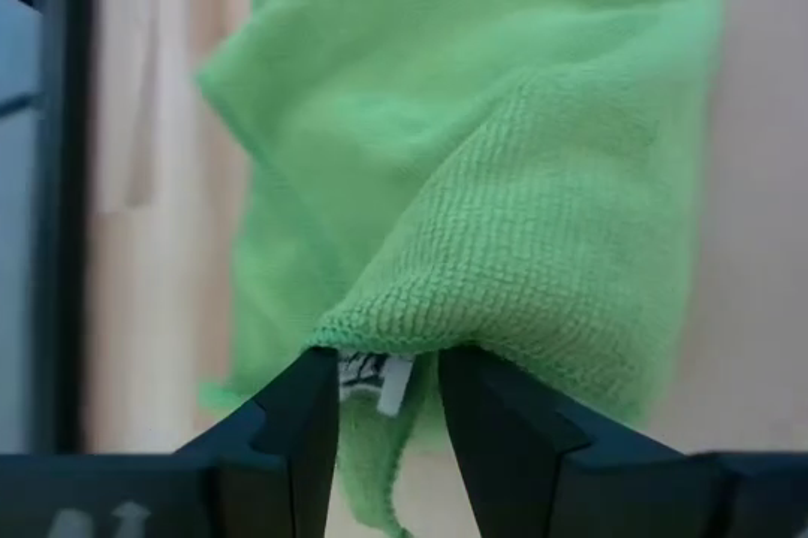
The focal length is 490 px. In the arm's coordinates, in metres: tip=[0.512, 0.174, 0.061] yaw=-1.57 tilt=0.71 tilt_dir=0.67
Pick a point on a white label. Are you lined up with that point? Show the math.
White label: at (380, 378)
Where the gripper would land, going straight down: (386, 358)
Error right in the picture ≈ -0.004 m
Error up in the picture ≈ -0.004 m
Picture right, in the arm's axes = (cos(yaw), sin(yaw)) = (cos(-1.57), sin(-1.57)) = (0.001, -1.000)
Picture up, in the arm's axes = (-sin(yaw), cos(yaw)) = (1.000, 0.001)
Move = error right × picture right + error up × picture up = -0.004 × (0.001, -1.000) + (-0.004) × (1.000, 0.001) = (-0.004, 0.004) m
New position = tip + move = (0.512, 0.174) + (-0.004, 0.004) = (0.508, 0.178) m
Distance to move = √((-0.004)² + 0.004²) = 0.006 m
Lined up (within 0.02 m)? 0.006 < 0.02, so yes
